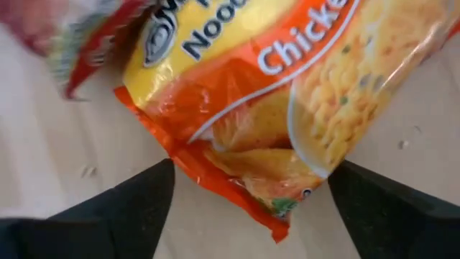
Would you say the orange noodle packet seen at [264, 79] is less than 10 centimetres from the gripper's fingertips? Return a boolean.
True
